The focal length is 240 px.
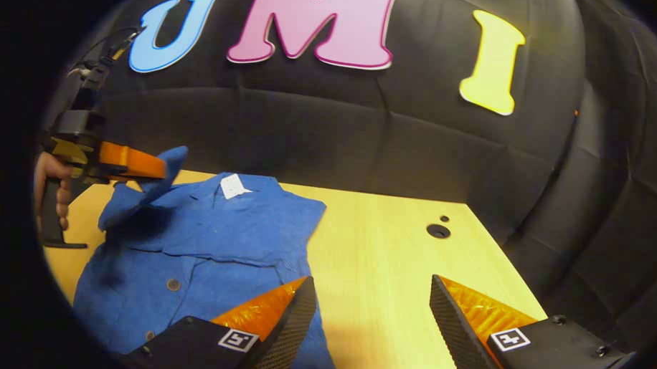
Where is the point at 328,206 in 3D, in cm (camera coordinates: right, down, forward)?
(-0.1, 5.1, 46.8)

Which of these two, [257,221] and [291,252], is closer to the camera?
[291,252]

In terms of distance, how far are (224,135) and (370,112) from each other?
13.41 inches

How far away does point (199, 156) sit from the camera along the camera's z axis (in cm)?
53.9

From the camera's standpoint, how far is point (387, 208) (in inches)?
18.95

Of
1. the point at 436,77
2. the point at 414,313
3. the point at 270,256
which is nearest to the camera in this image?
the point at 414,313

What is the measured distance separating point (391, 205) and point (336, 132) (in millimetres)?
218

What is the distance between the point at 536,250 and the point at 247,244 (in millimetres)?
812

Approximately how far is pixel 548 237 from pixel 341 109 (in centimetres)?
74.5

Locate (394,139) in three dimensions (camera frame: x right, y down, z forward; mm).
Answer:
(139, -111, 465)

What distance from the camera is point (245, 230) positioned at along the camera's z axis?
35.3 centimetres

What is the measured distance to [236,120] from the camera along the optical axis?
47.8 centimetres

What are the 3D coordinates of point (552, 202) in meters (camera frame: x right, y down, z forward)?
(0.680, 0.056, 0.450)

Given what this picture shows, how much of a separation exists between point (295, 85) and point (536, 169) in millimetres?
661

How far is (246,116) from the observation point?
0.47 meters

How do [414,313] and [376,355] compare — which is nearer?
[376,355]

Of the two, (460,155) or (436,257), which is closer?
(436,257)

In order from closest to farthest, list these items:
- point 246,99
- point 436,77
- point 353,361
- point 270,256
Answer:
point 353,361, point 270,256, point 436,77, point 246,99

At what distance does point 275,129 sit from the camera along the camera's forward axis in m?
0.48

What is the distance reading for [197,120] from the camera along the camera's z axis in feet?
1.58

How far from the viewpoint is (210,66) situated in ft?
1.33

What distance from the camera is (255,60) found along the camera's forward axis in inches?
15.58

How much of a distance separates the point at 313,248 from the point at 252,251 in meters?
0.09
